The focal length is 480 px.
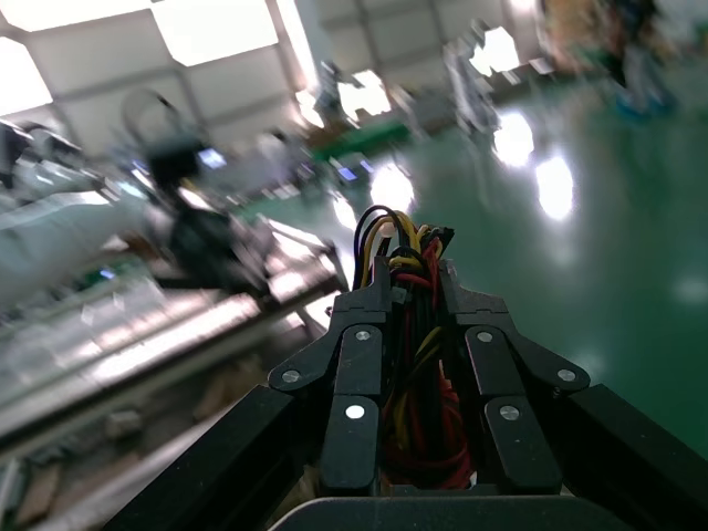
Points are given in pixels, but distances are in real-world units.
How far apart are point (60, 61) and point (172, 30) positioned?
137.7 centimetres

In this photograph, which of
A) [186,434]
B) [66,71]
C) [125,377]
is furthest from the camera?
[66,71]

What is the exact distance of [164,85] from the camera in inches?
256.14

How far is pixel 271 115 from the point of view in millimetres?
7025

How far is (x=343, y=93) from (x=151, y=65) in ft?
8.230

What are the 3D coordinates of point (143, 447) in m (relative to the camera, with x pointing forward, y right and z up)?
(1.616, -0.694, -0.601)

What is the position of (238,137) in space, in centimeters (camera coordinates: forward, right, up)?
(698.8, -164.1, 182.1)

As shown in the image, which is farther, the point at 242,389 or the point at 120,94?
the point at 120,94

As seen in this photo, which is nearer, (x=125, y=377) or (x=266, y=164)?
(x=125, y=377)

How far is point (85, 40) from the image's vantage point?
608.7 centimetres

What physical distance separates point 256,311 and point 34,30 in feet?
21.276

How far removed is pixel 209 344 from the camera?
48.06 inches

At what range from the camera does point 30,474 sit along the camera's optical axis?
1686mm

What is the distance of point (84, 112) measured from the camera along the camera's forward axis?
629.6 cm

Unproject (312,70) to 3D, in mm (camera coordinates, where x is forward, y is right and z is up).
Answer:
(6735, -569, 2704)

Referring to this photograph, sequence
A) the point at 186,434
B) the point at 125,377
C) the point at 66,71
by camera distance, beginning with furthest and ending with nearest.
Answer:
the point at 66,71 > the point at 186,434 > the point at 125,377

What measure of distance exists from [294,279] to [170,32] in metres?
6.264

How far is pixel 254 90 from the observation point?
22.493ft

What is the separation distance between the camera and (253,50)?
263.84 inches

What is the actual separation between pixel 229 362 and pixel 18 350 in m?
0.693

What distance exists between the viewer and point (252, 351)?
1979 mm

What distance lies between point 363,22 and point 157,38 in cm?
270.7
